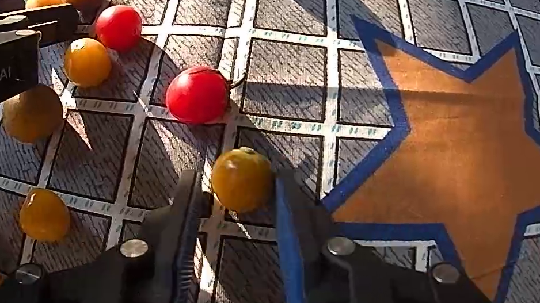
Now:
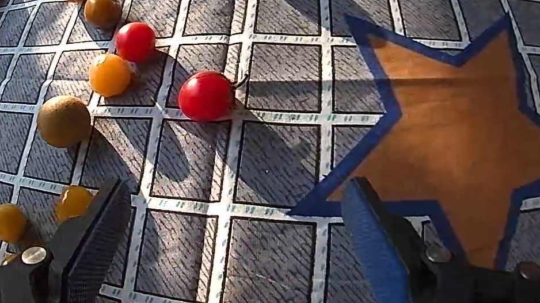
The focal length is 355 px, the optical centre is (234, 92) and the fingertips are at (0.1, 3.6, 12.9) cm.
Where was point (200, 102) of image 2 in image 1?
[191, 101]
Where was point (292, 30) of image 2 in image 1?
[295, 28]
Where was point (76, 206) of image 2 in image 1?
[44, 210]
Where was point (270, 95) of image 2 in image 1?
[269, 99]
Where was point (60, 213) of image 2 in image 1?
[24, 217]
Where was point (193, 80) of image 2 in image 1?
[185, 76]
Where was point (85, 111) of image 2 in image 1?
[57, 102]
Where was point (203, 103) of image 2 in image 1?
[194, 103]
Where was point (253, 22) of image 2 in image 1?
[253, 16]
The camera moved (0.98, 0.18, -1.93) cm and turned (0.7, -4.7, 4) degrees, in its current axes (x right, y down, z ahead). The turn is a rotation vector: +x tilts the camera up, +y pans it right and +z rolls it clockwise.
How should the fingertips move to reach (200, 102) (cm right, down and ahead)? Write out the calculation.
In image 1: (191, 101)
Lens distortion: small
Corrected for the turn = (191, 101) rotated by (-0.7, 4.7, -4) degrees = (221, 107)
Shift in x = 221 - 200 = 21 px
Pixels from centre = 221 - 234 = -13 px
Depth = (focal length * move right - pixels from centre * move ahead) / shift = (355 * 0.98 - (-13) * (-1.93)) / 21 = (347.9 - 25.09) / 21 = 322.81 / 21 = 15.4 cm
Right of the camera = (x - centre x) * depth / focal length = (200 - 234) * 15.4 / 355 = -1.5 cm
Down from the camera = (y - centre y) * depth / focal length = (102 - 92) * 15.4 / 355 = 0.4 cm
From the fingertips = (right, down, depth) - fingertips = (-1.5, 0.4, 15.4) - (0.1, 3.6, 12.9) = (-1.6, -3.2, 2.5) cm
Between the fingers? no
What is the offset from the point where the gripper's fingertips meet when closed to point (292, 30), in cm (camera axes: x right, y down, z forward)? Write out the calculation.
In image 1: (295, 28)
Lens distortion: small
Corrected for the turn = (295, 28) rotated by (-0.7, 4.7, -4) degrees = (321, 26)
Shift in x = 321 - 292 = 29 px
Pixels from centre = 321 - 234 = 87 px
Depth = (focal length * move right - pixels from centre * move ahead) / shift = (355 * 0.98 - 87 * (-1.93)) / 29 = (347.9 - (-167.91)) / 29 = 515.81 / 29 = 17.8 cm
Right of the camera = (x - centre x) * depth / focal length = (292 - 234) * 17.8 / 355 = 2.9 cm
Down from the camera = (y - centre y) * depth / focal length = (30 - 92) * 17.8 / 355 = -3.1 cm
From the fingertips = (right, down, depth) - fingertips = (2.9, -3.1, 17.8) - (0.1, 3.6, 12.9) = (2.8, -6.7, 4.9) cm
Between the fingers? no
